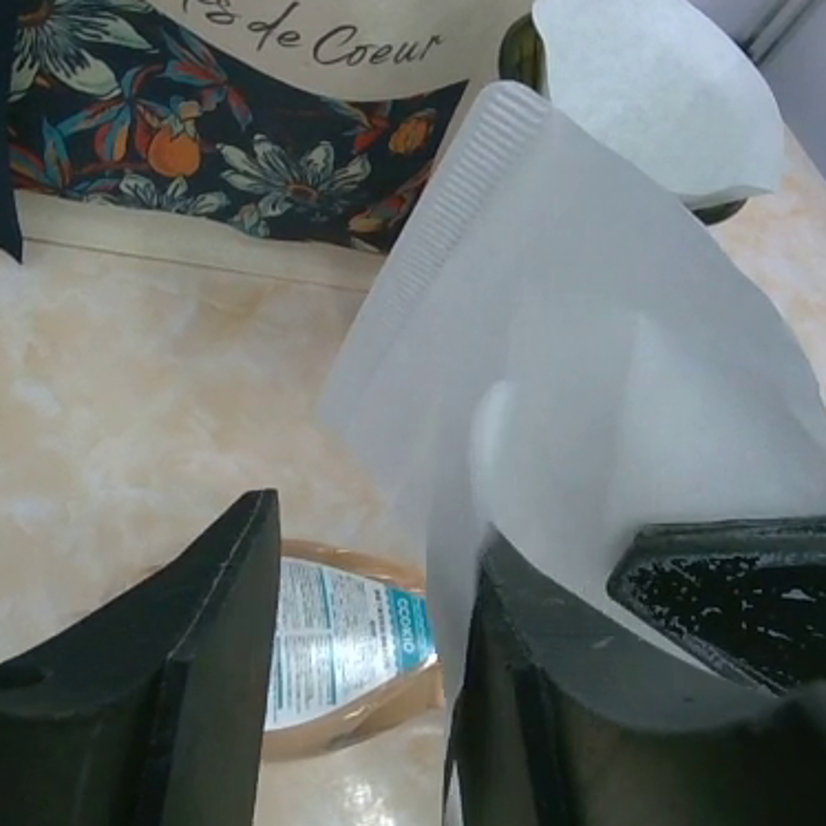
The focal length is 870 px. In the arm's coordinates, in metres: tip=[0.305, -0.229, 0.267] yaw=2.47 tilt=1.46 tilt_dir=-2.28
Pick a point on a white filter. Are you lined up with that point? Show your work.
White filter: pixel (648, 76)
Going straight down, the gripper lands at: (163, 776)
Gap right in the image ≈ 0.106 m
Gap up in the image ≈ 0.186 m
Image right, in the arm's axes = (cos(yaw), sin(yaw)) = (cos(2.47), sin(2.47)) = (-0.783, 0.622)
Image up, in the arm's axes = (-sin(yaw), cos(yaw)) = (-0.622, -0.783)
Move = gap right · image right + gap up · image up = 0.106 · (-0.783, 0.622) + 0.186 · (-0.622, -0.783) = (-0.199, -0.080) m
Target = tip + move = (0.305, -0.229) + (-0.199, -0.080) = (0.106, -0.309) m
Length of the move = √((-0.199)² + (-0.080)²) = 0.214 m
Lined up (within 0.02 m)? 0.214 ≥ 0.02, so no
